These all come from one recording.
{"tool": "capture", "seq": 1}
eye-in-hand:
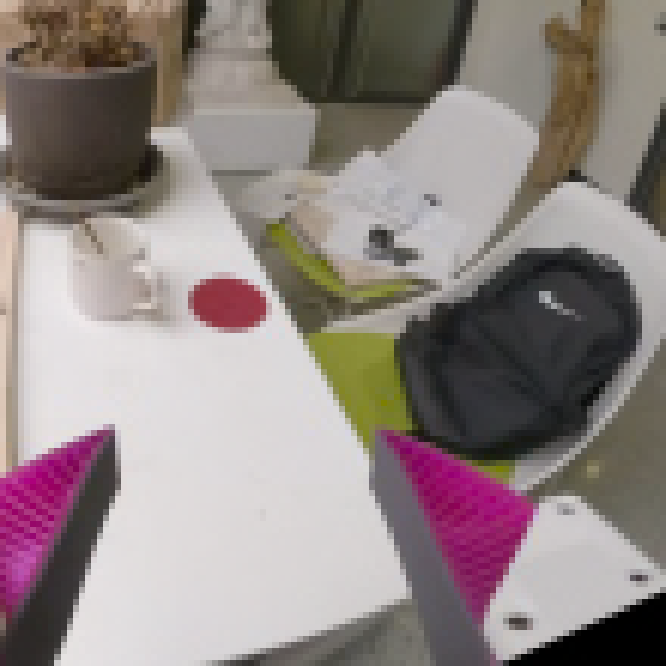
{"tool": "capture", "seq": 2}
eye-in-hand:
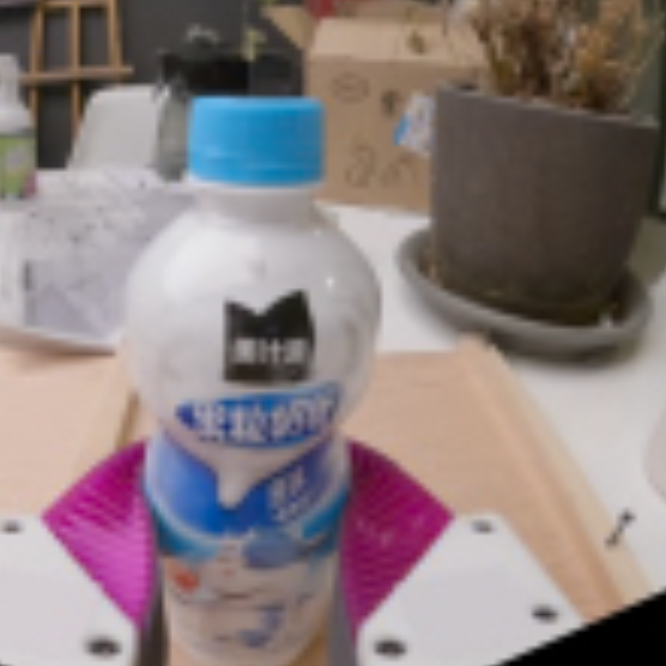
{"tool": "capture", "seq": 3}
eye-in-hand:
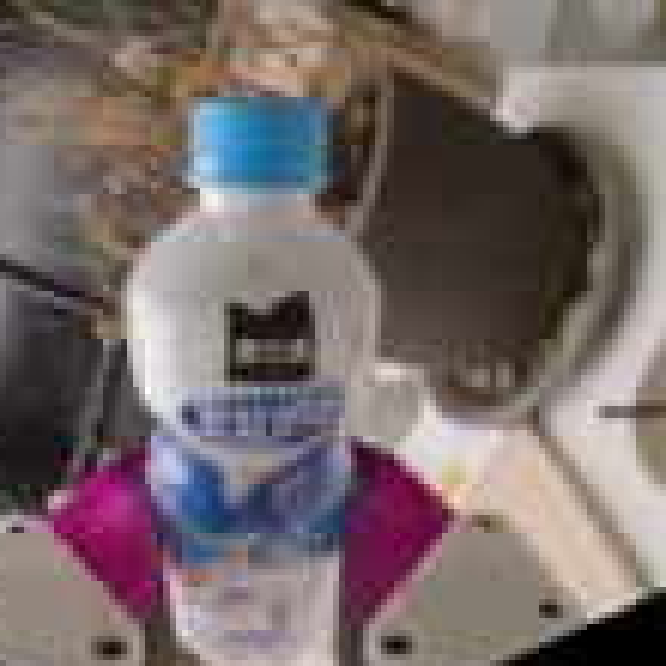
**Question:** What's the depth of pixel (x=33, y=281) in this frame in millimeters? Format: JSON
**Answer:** {"answer_mm": 2354}

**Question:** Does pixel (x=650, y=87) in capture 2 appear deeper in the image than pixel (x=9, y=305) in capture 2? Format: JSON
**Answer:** {"answer": true}

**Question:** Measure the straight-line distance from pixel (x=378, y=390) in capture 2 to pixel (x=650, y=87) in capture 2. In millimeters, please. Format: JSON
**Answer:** {"answer_mm": 3882}

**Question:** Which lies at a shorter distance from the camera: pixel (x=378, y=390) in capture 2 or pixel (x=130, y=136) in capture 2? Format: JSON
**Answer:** {"answer": "pixel (x=378, y=390) in capture 2"}

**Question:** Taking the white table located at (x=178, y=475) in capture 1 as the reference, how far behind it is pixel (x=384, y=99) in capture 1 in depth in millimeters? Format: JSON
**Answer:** {"answer_mm": 3270}

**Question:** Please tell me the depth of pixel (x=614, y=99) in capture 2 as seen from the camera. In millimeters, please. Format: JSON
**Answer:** {"answer_mm": 396}

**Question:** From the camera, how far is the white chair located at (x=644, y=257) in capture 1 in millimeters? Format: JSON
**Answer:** {"answer_mm": 872}

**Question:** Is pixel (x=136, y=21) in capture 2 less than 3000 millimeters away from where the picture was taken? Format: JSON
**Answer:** {"answer": true}

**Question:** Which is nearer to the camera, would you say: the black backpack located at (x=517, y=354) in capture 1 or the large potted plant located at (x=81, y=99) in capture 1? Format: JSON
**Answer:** {"answer": "large potted plant"}

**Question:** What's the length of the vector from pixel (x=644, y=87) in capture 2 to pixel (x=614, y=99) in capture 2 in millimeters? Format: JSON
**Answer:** {"answer_mm": 3582}

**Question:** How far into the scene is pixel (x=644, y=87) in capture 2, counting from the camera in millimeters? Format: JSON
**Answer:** {"answer_mm": 2982}

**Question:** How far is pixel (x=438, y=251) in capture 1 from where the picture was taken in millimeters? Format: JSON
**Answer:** {"answer_mm": 1298}

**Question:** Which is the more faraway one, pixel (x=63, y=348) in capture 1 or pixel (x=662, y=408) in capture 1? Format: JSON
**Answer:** {"answer": "pixel (x=662, y=408) in capture 1"}

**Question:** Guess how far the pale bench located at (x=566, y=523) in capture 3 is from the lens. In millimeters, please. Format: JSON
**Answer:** {"answer_mm": 330}

